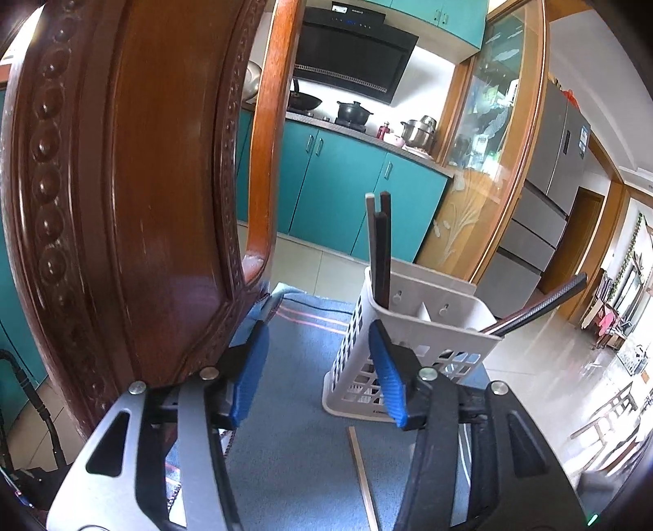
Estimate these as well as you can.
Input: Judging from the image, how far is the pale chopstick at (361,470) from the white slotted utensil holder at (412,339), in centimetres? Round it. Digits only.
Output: 15
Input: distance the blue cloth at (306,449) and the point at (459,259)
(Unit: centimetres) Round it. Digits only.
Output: 116
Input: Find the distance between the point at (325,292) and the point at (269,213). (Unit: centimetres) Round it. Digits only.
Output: 100
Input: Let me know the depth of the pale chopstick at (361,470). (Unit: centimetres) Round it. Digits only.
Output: 19
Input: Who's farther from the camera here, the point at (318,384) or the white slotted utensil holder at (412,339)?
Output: point at (318,384)
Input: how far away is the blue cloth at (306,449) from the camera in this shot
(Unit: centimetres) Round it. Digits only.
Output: 20
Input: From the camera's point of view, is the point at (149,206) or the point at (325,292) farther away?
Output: point at (325,292)
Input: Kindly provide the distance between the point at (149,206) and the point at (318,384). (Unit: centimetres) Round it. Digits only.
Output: 26
